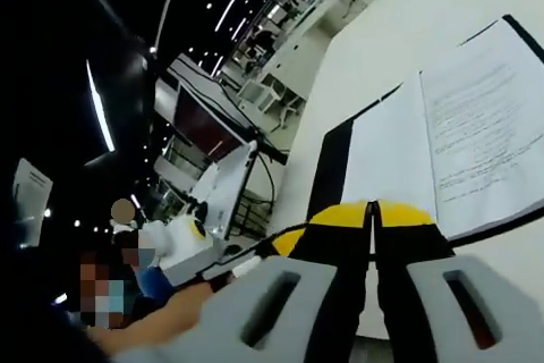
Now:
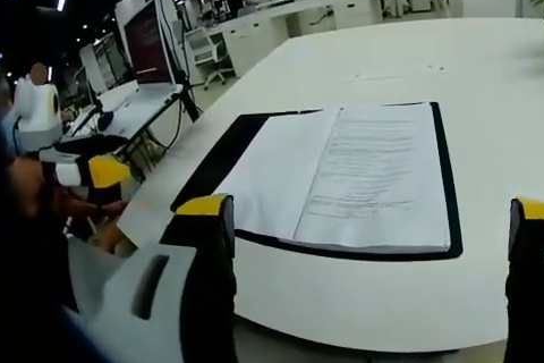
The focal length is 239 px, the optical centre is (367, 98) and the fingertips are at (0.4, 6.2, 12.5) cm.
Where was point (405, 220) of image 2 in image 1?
out of view
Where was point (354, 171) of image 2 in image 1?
[469, 131]
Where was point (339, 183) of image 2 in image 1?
[461, 151]
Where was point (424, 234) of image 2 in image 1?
out of view
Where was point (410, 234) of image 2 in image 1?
out of view
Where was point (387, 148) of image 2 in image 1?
[488, 87]
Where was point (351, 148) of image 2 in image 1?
[453, 106]
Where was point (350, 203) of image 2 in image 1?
[484, 168]
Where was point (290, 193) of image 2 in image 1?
[415, 188]
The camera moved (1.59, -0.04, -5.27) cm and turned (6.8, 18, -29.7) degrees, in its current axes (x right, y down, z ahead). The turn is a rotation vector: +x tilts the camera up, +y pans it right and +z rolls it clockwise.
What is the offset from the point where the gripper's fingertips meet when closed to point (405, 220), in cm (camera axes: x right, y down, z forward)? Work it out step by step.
Same point in image 1: out of view, so can't triangulate
Depth ≈ 25.4 cm
Right of the camera ≈ 4.4 cm
Down from the camera ≈ 14.4 cm
Offset = (right, down, depth) - fingertips = (4.4, 14.4, 25.4) - (0.4, 6.2, 12.5) = (4.0, 8.2, 12.9) cm
If I closed now, would that point be between the fingertips? no
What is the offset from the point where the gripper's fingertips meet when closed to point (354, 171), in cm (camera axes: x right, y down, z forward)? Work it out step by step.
Same point in image 1: (469, 131)
Lens distortion: too large to triangulate
Depth ≈ 34.0 cm
Right of the camera ≈ -2.0 cm
Down from the camera ≈ 10.8 cm
Offset = (right, down, depth) - fingertips = (-2.0, 10.8, 34.0) - (0.4, 6.2, 12.5) = (-2.4, 4.6, 21.5) cm
If I closed now, would that point be between the fingertips? no
